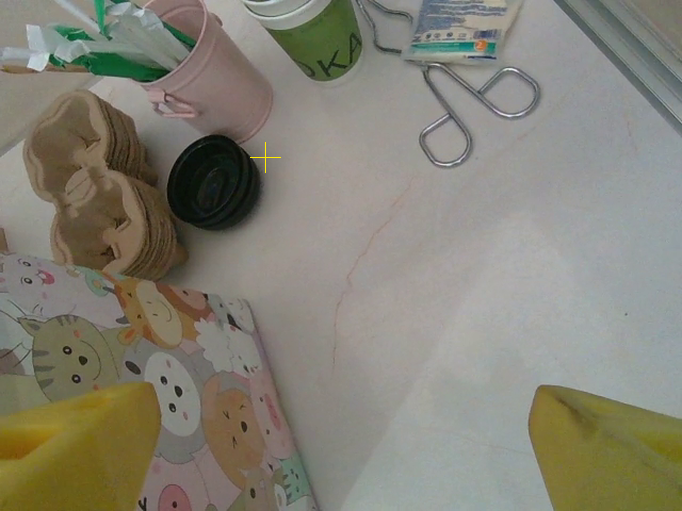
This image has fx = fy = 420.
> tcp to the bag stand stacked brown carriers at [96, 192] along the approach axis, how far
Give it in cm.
approx. 30.5 centimeters
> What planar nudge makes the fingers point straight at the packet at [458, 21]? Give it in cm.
10.3 centimeters to the right / 9.2 centimeters up
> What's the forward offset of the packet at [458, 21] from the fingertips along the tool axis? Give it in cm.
approx. 36.2 centimeters
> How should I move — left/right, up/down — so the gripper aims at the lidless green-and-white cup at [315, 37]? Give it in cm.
2.4 centimeters to the left / 7.9 centimeters up
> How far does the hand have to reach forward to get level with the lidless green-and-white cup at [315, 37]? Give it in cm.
approx. 32.5 centimeters
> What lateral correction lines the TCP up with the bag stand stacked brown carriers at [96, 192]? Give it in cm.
23.3 centimeters to the left
